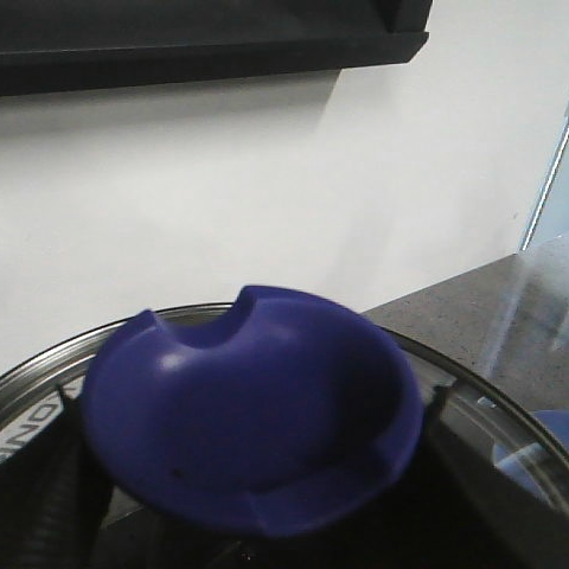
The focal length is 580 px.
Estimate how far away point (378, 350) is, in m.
0.10
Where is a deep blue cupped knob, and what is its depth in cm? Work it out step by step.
Pixel: (264, 420)
Edges: (95, 452), (412, 377)
Apparent size = sqrt((412 - 95)**2 + (452 - 377)**2) = 326 px
Physical size ~ 5.2 cm
Distance = focal length * physical size / apparent size = 580 * 5.2 / 326 = 9.3 cm
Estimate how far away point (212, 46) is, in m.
0.32
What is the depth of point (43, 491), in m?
0.09
